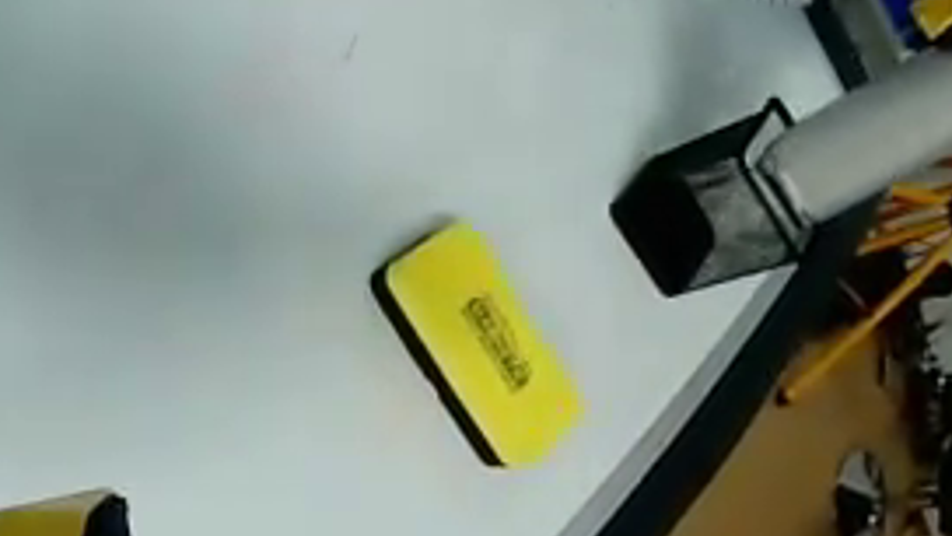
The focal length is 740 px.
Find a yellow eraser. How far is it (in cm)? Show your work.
Pixel: (477, 348)
Endpoints: (418, 247), (544, 453)
Size in pixels = √((544 - 418)² + (453 - 247)²) = 241 px
True size ≈ 10.9 cm
Depth = focal length × true size / size in pixels = 740 × 10.9 / 241 = 33.5 cm
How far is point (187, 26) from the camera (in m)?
0.29
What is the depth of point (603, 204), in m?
0.43
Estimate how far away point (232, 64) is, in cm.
30.1
